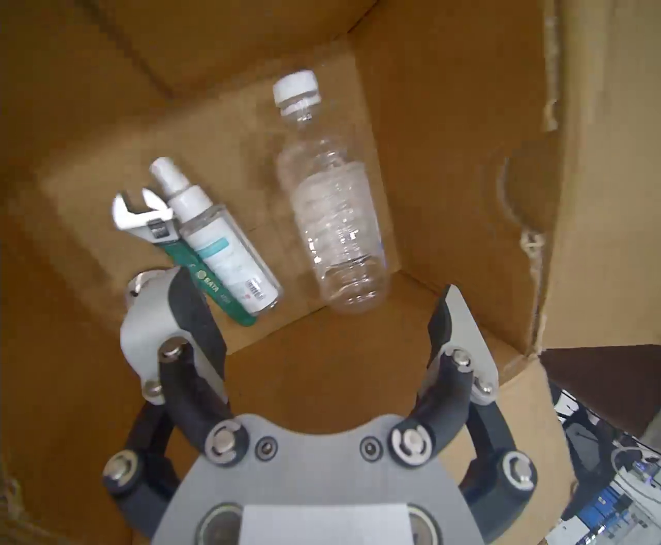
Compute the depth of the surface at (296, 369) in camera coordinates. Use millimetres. 223 mm
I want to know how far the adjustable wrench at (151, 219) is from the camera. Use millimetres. 179 mm
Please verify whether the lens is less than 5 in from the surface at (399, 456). yep
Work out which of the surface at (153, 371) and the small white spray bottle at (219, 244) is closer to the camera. the surface at (153, 371)
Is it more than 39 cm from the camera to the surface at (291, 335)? nope
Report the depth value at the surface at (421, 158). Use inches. 6.5 in
